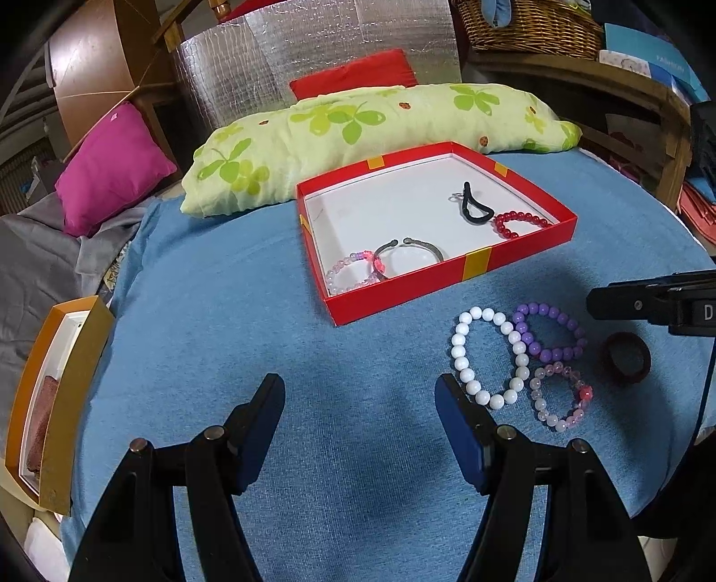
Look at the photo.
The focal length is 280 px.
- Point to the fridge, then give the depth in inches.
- I'd need a view that shows the fridge, and this one doesn't.
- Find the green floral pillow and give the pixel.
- column 367, row 134
